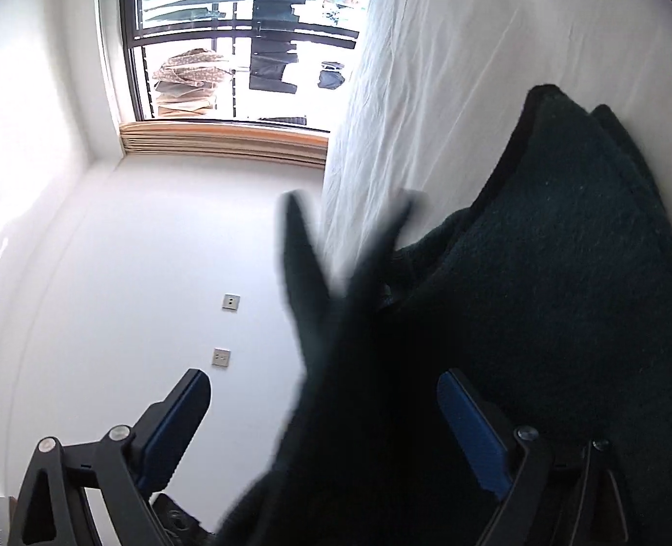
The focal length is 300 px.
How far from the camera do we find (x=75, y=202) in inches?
68.30

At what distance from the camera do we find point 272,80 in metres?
2.937

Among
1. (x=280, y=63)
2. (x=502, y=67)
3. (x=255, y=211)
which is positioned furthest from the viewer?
(x=280, y=63)

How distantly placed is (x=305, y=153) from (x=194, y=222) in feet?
3.487

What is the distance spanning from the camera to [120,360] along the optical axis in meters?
1.275

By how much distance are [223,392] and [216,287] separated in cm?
62.3

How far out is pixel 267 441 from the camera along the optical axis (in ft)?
4.126

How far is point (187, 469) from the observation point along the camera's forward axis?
1066 mm

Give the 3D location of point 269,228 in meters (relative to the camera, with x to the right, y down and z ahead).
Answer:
(-0.455, -0.304, 1.989)

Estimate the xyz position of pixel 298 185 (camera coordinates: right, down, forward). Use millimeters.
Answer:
(-295, -704, 2295)

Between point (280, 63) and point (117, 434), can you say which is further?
point (280, 63)

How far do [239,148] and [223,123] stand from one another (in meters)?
0.288

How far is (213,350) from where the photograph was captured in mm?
1452

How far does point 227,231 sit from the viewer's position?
6.242 ft

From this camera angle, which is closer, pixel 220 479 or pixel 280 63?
pixel 220 479

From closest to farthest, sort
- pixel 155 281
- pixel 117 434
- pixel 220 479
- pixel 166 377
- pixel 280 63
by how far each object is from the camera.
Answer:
pixel 117 434 < pixel 220 479 < pixel 166 377 < pixel 155 281 < pixel 280 63

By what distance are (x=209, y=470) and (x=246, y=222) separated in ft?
5.126

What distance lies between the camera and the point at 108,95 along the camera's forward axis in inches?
62.49

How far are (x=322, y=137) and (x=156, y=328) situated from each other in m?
1.863

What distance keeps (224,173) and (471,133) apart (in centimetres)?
238.3

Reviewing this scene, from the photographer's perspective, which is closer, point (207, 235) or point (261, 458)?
point (261, 458)

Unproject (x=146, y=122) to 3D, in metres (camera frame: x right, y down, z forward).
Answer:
(-1.651, -1.362, 1.990)

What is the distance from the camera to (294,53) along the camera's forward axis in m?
2.666
